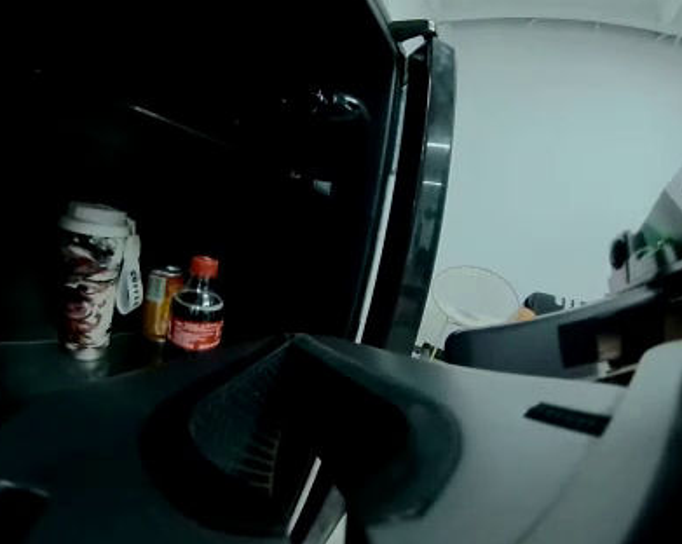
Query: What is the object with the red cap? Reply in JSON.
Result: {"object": "soda bottle"}
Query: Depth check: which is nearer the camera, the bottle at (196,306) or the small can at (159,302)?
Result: the bottle
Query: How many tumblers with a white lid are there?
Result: Just one
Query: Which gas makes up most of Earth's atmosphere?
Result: Nitrogen
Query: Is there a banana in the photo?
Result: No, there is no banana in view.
